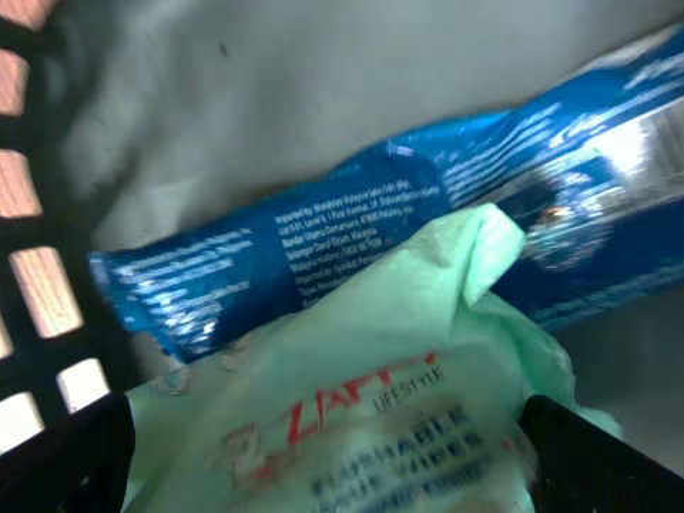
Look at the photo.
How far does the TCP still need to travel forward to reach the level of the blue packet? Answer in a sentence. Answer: To be level with the blue packet, the gripper must still advance 1.2 in.
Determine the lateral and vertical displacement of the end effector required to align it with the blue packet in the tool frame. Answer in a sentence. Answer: Lining up the fingers on the blue packet means moving them 2.7 in right and 1.8 in up.
